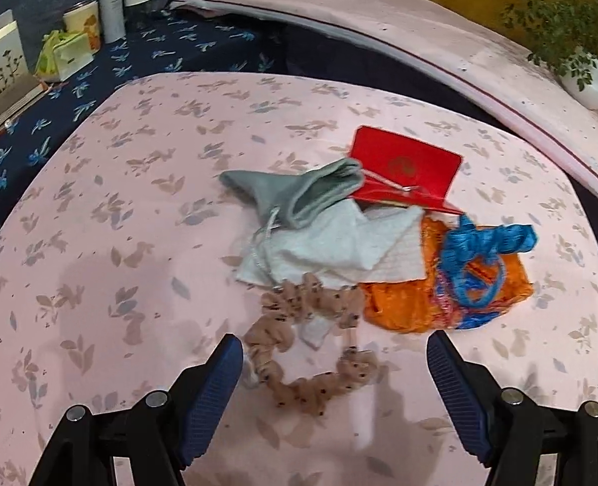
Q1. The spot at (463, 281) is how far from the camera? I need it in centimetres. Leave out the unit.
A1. 19.5

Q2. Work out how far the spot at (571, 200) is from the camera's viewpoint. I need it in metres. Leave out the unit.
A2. 0.283

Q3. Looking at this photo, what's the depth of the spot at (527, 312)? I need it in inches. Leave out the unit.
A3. 7.5

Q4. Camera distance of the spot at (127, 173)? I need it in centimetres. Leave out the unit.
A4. 25.7

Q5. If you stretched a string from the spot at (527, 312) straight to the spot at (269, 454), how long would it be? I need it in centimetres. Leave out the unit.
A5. 21.4

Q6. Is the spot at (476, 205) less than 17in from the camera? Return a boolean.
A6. true

